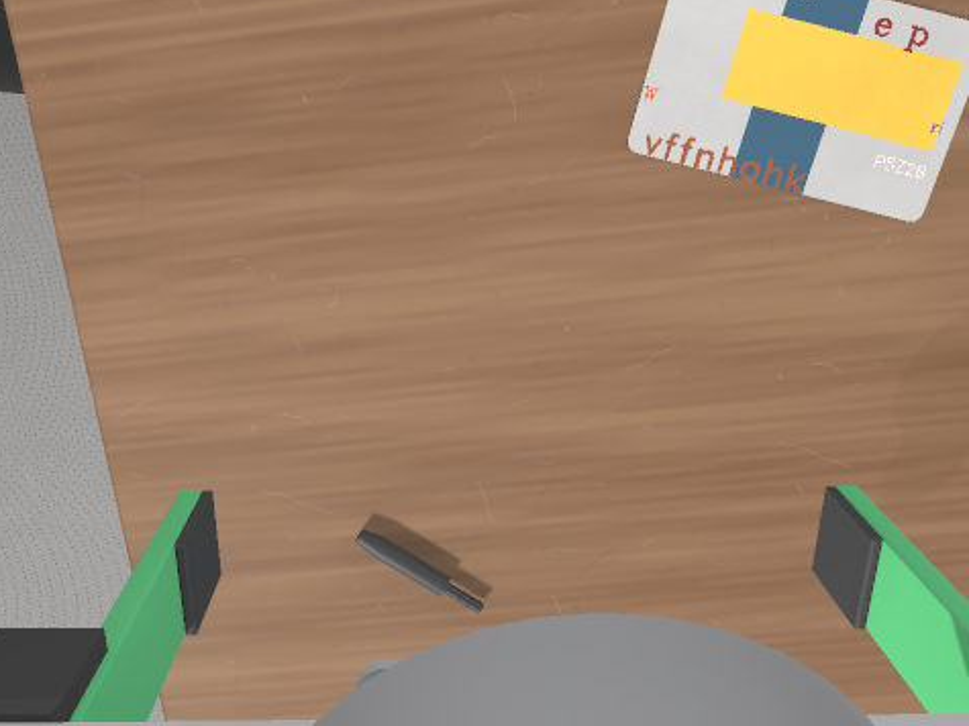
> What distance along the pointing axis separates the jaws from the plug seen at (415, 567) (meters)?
Looks like 0.110 meters.
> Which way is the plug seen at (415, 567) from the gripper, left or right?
Confirmed: left.
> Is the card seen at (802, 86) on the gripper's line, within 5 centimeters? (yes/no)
No.
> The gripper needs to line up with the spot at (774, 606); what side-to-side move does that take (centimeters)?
Roughly 9.5 centimeters to the right.
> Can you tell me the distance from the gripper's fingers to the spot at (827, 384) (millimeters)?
157 millimeters.
